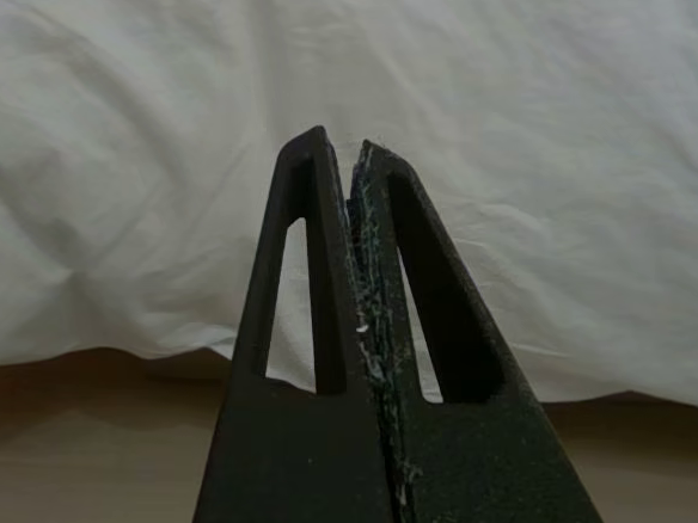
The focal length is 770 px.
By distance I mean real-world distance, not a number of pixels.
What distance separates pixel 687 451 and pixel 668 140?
1.469 ft

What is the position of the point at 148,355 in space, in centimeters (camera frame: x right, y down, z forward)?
(-18.1, 8.3, 68.6)

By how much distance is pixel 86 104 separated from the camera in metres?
0.542

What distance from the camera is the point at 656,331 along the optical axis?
63.5 centimetres

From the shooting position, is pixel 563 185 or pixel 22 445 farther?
pixel 22 445

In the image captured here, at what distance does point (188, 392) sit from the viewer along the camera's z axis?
0.919 meters

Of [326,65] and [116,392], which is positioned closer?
[326,65]

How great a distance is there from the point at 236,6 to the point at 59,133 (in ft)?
0.522

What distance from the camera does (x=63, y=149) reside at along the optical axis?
0.547 m

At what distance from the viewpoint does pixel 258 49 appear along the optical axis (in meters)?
0.549

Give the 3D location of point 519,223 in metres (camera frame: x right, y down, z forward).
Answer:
(0.126, -0.030, 0.587)

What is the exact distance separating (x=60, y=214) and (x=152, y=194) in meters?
0.073

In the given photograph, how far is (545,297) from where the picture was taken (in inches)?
24.13

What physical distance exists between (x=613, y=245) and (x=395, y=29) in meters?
0.231

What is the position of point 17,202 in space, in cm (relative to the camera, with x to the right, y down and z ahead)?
(-25.5, -4.5, 56.9)

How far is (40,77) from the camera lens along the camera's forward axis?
0.532 meters

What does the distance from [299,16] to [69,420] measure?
1.881 ft

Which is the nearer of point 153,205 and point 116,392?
point 153,205

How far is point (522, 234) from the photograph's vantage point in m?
0.589

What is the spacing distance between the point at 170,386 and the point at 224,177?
1.411 feet

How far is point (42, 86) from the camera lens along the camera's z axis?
1.751ft
